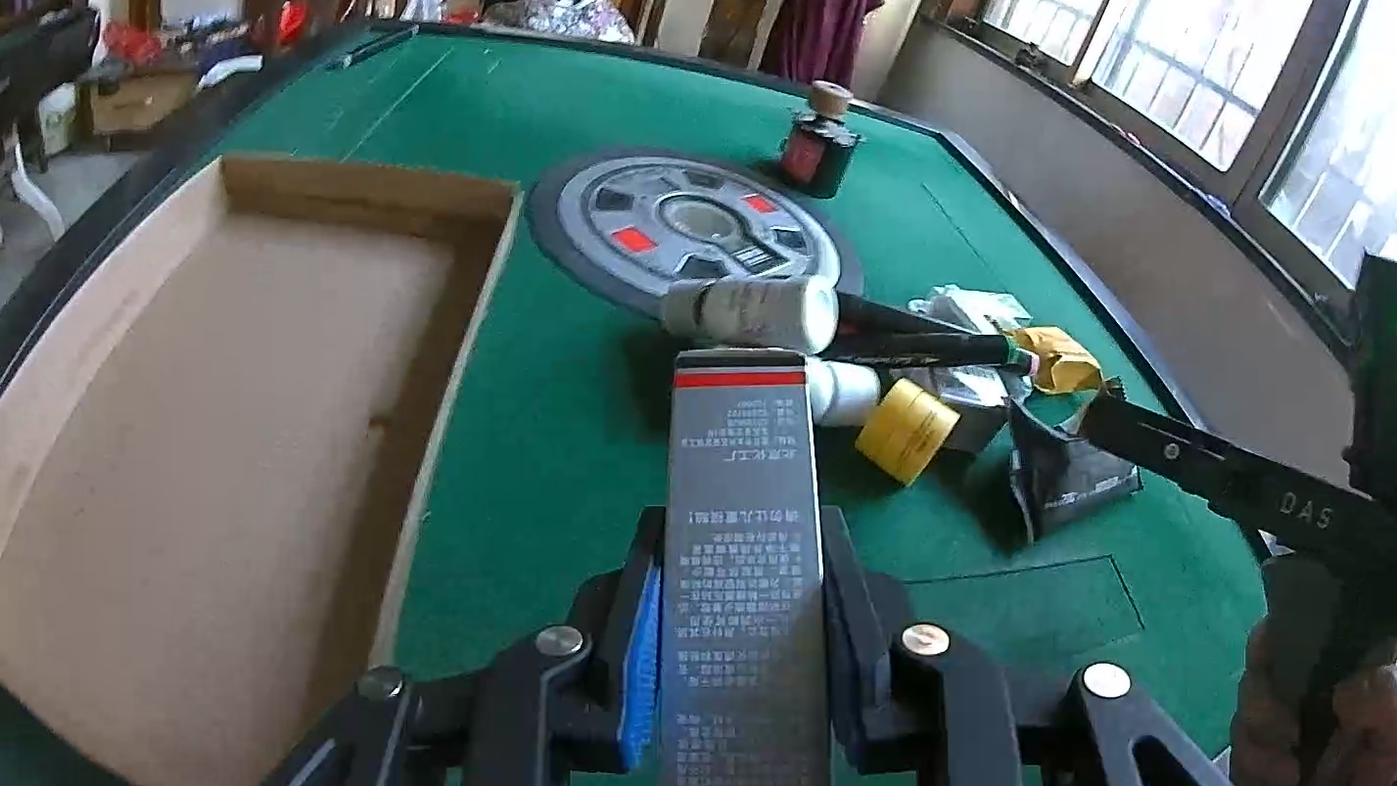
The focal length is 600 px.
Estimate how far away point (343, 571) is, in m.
0.157
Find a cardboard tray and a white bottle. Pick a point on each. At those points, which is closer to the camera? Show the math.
Cardboard tray: at (252, 392), depth ≈ 18.6 cm
White bottle: at (730, 312), depth ≈ 26.3 cm
Compare the depths: 18.6 < 26.3
Answer: cardboard tray
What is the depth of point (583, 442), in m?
0.237
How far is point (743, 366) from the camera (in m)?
0.120
